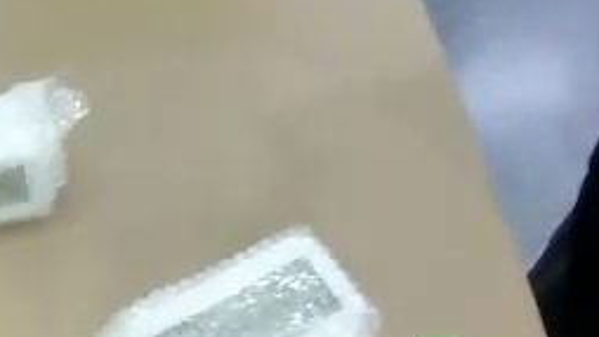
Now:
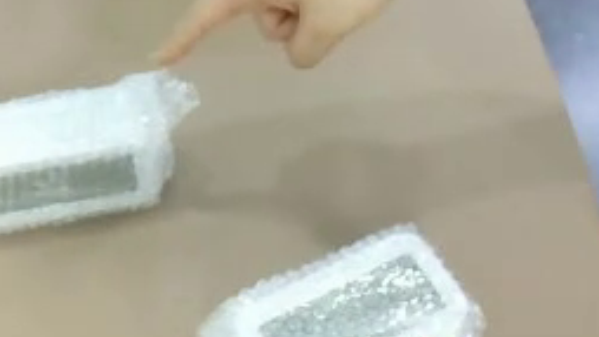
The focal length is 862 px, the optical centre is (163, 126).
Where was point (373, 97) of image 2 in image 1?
[266, 97]
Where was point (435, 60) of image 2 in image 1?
[328, 57]
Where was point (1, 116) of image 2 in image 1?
out of view
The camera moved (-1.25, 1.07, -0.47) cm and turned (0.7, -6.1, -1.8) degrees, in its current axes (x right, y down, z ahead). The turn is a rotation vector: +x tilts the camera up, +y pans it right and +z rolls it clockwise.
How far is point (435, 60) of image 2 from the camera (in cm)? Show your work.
In image 1: (328, 57)
Lens distortion: too large to triangulate
Estimated depth ≈ 65.4 cm
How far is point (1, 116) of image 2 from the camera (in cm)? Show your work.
In image 1: out of view, so can't triangulate
Estimated depth ≈ 54.2 cm
